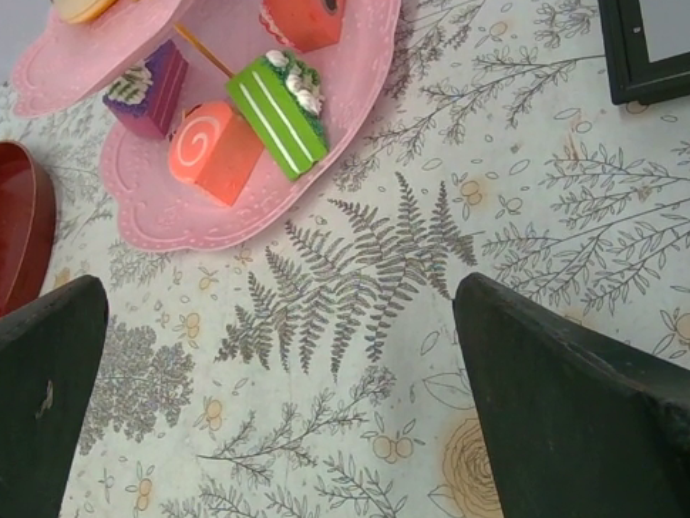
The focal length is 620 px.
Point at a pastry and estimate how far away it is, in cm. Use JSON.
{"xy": [141, 98], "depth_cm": 45.0}
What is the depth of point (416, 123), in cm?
33.2
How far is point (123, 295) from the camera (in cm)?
42.7
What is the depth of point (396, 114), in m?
0.34
